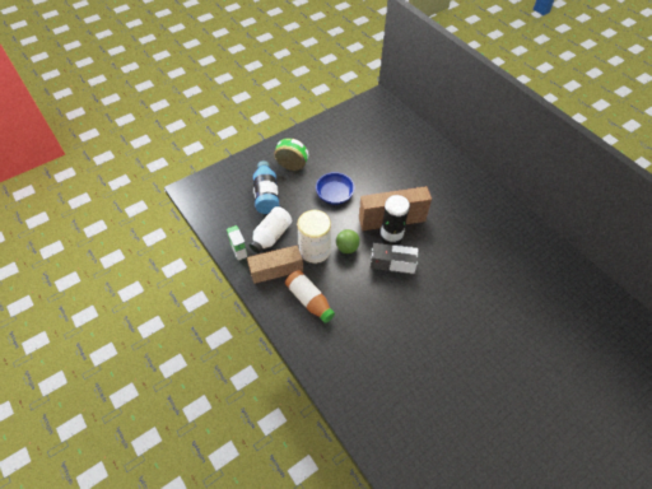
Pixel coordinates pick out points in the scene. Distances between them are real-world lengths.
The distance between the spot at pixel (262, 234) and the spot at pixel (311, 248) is 12.1 cm.
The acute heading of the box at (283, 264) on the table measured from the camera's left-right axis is 17 deg.
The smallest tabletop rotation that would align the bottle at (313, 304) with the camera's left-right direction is 50 deg.
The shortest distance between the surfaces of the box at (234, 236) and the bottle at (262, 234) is 1.1 cm.
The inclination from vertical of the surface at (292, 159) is 0 deg.
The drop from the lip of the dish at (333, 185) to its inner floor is 2.1 cm.
